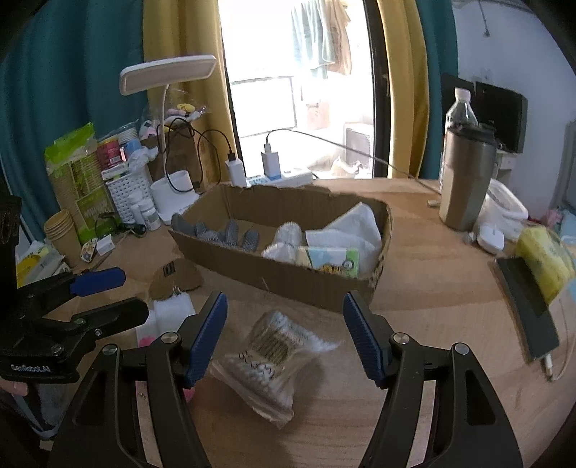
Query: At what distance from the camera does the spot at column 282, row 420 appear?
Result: 12.7 cm
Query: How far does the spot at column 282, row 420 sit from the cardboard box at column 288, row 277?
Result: 12.8 cm
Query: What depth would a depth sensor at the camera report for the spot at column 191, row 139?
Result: 43.8 cm
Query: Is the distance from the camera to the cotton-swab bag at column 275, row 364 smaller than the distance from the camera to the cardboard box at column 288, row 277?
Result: Yes
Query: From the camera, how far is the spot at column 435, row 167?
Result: 88.1 cm
